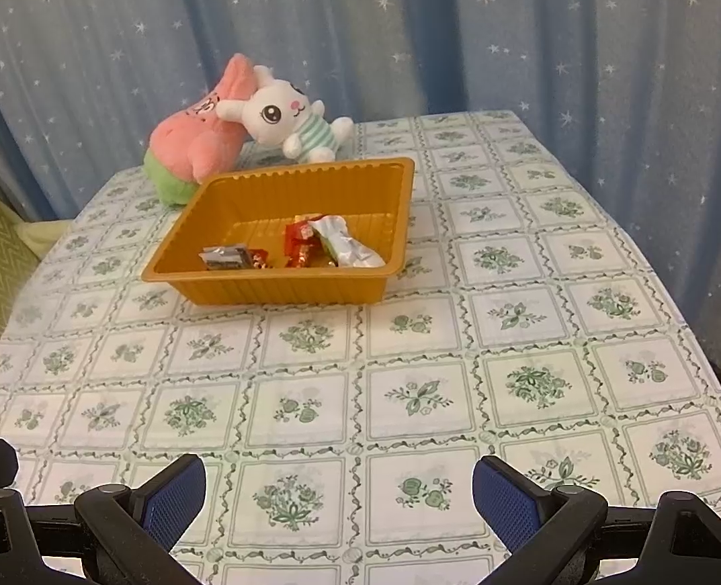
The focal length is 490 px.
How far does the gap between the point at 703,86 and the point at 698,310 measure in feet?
2.003

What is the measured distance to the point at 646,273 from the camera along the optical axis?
0.472 m

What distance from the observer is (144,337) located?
1.678ft

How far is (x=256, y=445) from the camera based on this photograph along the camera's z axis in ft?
1.260

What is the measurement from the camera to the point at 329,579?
0.952 feet

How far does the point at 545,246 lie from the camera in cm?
53.0

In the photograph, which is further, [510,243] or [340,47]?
[340,47]

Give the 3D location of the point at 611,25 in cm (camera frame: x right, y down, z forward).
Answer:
(45.4, -49.2, 73.5)

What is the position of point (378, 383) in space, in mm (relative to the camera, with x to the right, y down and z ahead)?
(15, 76, 416)

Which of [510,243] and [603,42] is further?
[603,42]

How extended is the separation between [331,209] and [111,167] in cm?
89.2

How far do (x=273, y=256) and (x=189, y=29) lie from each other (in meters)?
0.703

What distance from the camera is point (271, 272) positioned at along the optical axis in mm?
460

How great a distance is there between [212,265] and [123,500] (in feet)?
1.327

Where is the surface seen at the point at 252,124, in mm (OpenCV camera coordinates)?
(-152, -243, 682)

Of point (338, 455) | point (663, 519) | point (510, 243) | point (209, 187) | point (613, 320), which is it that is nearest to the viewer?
point (663, 519)

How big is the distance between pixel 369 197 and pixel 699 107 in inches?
26.21

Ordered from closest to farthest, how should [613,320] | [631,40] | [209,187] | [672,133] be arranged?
[613,320] < [209,187] < [631,40] < [672,133]

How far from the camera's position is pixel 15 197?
1.304m

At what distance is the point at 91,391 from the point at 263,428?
20.5 cm

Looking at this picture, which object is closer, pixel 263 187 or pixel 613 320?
pixel 613 320

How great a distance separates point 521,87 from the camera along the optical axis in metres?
0.863

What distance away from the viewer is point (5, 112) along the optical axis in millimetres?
1147
